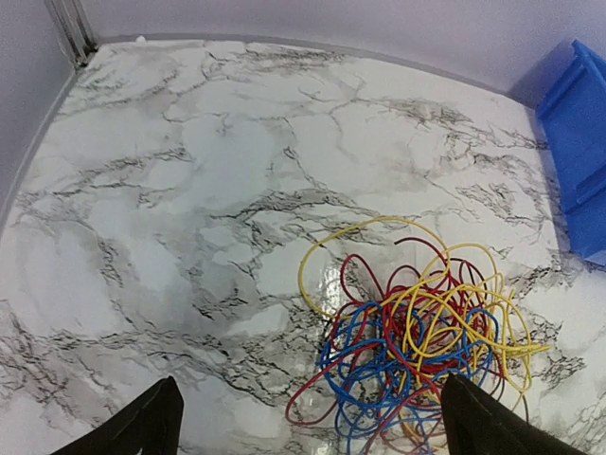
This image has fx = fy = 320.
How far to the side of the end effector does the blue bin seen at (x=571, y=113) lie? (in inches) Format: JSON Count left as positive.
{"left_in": -11.4}
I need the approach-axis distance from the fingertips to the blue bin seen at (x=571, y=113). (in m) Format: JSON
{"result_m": 0.226}
